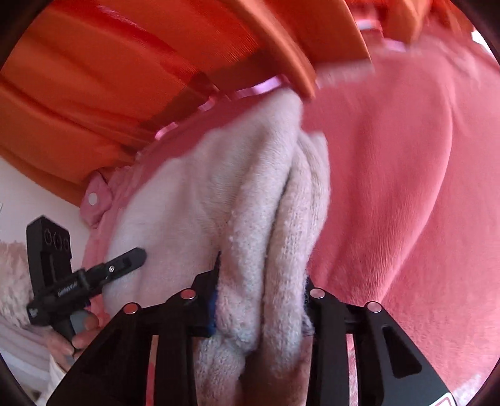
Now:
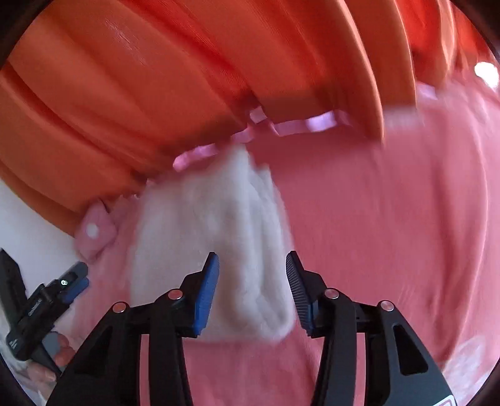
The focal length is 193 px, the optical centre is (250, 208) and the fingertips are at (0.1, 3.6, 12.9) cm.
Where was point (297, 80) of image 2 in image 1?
[232, 55]
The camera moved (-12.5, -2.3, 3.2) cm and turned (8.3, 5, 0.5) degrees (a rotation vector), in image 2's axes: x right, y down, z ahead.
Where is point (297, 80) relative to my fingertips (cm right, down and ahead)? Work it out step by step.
Same point in image 1: (232, 55)
Lens distortion: too large to triangulate
Estimated depth ≈ 23.9 cm
Right of the camera ≈ 7.2 cm
Down from the camera ≈ -19.4 cm
Offset = (right, down, depth) − fingertips = (7.2, -19.4, 23.9) − (0.1, 3.6, 12.9) = (7.1, -23.0, 11.0) cm
Is that point where the fingertips would close? no
